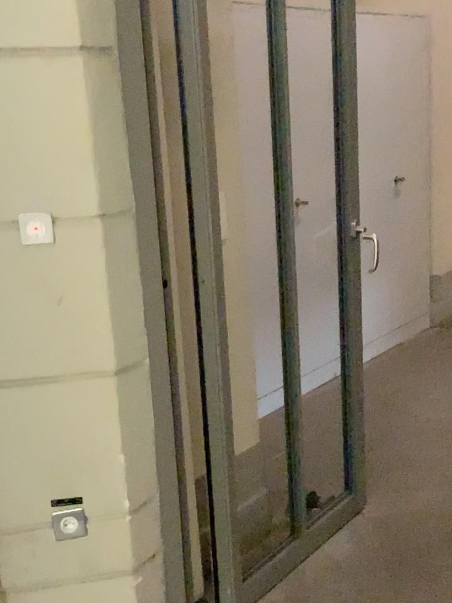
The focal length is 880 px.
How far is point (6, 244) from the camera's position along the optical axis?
7.17ft

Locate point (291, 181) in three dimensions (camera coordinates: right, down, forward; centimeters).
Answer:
(24, -44, 324)

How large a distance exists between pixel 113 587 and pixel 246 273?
1.04 metres

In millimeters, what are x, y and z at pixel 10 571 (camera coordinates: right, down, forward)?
(-570, 714, 2369)

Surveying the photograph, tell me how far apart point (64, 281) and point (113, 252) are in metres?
0.14

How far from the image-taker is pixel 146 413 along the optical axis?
7.85ft

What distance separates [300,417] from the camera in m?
2.85

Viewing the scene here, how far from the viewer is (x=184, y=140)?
7.42ft

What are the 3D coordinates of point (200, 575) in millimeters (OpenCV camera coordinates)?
(-72, 786, 2532)

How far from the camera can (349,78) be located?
2836 millimetres

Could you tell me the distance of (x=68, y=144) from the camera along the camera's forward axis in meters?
2.15

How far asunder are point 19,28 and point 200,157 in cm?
53

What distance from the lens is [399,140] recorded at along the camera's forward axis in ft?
16.1

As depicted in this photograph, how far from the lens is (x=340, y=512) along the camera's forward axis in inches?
123

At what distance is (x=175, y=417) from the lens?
2.46m

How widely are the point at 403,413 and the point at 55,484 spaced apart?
215 cm
